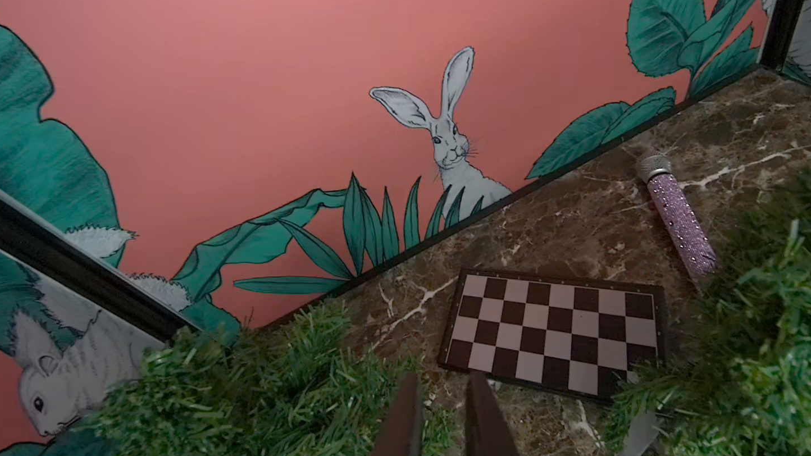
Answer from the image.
<question>What length does the chessboard have? Tell me briefly.</question>
<answer>About 280 mm.</answer>
<question>Along the viewing direction, how far away is the chessboard? Answer in a sentence.</question>
<answer>The depth is 495 mm.</answer>
